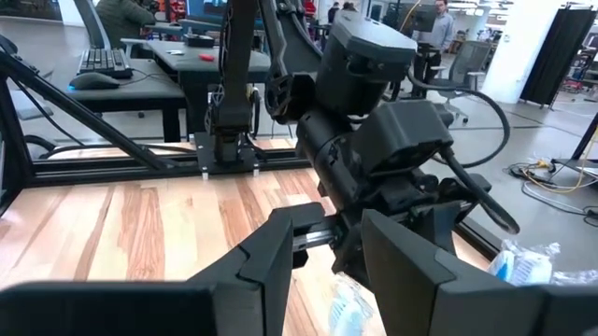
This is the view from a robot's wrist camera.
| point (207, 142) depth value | 74.2 cm. |
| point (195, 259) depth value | 43.6 cm. |
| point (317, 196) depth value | 62.4 cm. |
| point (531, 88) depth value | 542.2 cm. |
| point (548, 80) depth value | 525.6 cm. |
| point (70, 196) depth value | 53.3 cm. |
